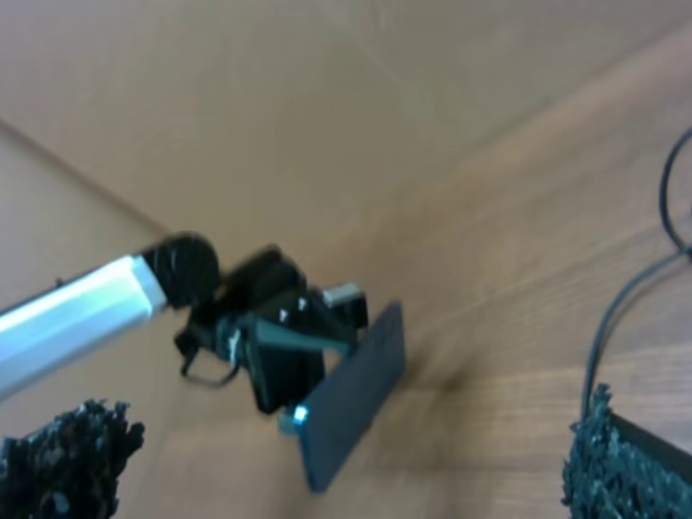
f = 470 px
Prompt: i need the depth for point 649,65
[centimeters] No need to be exact. Just the number.
Response: 50

Prompt: Which is nearer to us in this shot, point 436,348 or point 108,65?
Response: point 436,348

Prompt: Compute the depth of point 467,378 in camera coordinates. [centimeters] No need to be exact. Just the number.
Response: 45

Prompt: Measure how far point 436,348 and point 467,378 are from each other. [centimeters] No need to be exact. Just the number.
Response: 6

